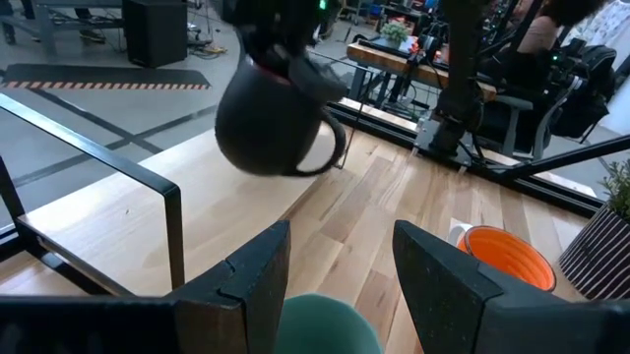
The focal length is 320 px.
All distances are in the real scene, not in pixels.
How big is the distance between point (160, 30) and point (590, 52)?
11.072 ft

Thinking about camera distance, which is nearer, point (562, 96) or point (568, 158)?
point (568, 158)

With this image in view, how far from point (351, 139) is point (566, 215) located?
17.82 inches

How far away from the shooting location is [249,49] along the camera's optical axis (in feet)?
0.988

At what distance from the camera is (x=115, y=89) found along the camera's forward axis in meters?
2.645

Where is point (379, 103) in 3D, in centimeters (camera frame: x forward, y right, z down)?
(242.6, 47.4, -58.0)

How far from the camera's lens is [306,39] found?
0.973 ft

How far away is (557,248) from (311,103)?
19.86 inches

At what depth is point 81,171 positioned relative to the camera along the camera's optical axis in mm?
1698

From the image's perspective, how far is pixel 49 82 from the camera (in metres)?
2.524

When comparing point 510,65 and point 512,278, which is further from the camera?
point 510,65

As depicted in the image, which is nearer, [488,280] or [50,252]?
[488,280]

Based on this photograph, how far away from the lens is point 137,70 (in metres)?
3.069

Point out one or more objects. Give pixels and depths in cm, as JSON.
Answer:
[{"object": "orange mug", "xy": [507, 258], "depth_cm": 34.2}, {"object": "shelf", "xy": [174, 236], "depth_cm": 18.7}, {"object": "dark mug", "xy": [271, 122], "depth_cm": 28.8}]

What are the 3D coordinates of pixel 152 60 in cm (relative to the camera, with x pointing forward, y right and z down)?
(314.5, -164.0, -118.8)

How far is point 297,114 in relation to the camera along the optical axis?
28.8 centimetres

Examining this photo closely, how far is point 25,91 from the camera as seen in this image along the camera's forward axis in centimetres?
232.8

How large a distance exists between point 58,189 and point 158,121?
37.46 inches
